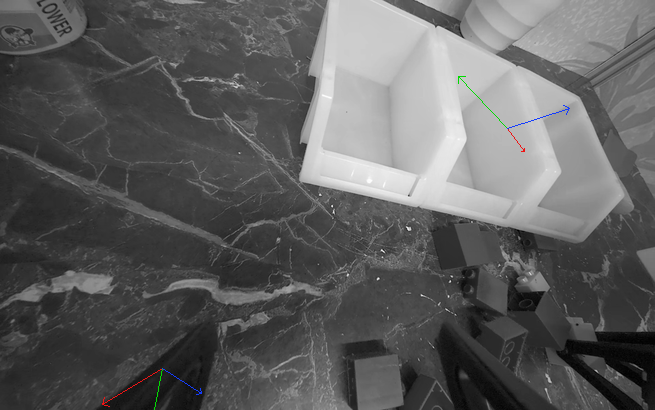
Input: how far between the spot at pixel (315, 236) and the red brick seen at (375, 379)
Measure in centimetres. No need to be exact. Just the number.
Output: 11
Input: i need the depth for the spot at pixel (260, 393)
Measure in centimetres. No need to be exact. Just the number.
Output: 16
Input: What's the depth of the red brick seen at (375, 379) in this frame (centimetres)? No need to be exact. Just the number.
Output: 17
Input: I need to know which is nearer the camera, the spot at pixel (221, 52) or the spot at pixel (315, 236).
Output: spot at pixel (315, 236)
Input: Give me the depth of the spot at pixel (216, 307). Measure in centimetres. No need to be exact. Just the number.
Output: 17
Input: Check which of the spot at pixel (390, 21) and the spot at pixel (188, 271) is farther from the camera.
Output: spot at pixel (390, 21)
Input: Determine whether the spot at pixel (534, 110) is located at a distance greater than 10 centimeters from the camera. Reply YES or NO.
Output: YES.
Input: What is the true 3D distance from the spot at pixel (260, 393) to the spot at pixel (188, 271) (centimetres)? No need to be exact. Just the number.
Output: 9
